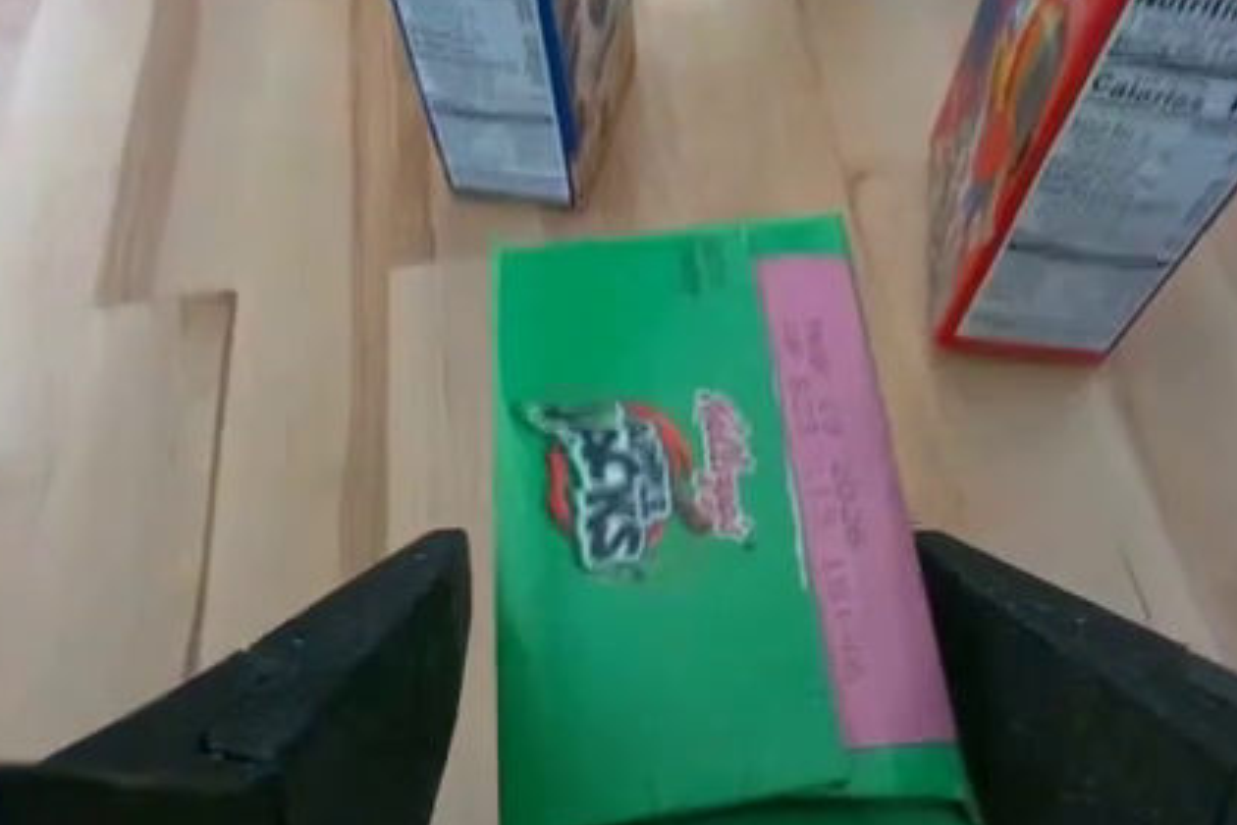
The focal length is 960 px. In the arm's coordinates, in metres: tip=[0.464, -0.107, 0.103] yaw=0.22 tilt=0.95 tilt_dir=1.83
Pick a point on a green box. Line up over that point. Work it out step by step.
Green box: at (687, 773)
Going straight down, the gripper lands at: (688, 570)
Gap right in the picture ~ -0.002 m
Gap up in the picture ~ -0.026 m
Picture right, in the arm's axes = (cos(yaw), sin(yaw)) = (cos(0.22), sin(0.22)) = (0.976, 0.218)
Picture up, in the arm's axes = (-sin(yaw), cos(yaw)) = (-0.218, 0.976)
Move = gap right * picture right + gap up * picture up = -0.002 * (0.976, 0.218) + (-0.026) * (-0.218, 0.976) = (0.004, -0.026) m
Goal = tip + move = (0.464, -0.107) + (0.004, -0.026) = (0.468, -0.133) m
Distance to move = sqrt(0.004**2 + (-0.026)**2) = 0.026 m
Lined up already (within 0.02 m)? 0.026 >= 0.02, so no
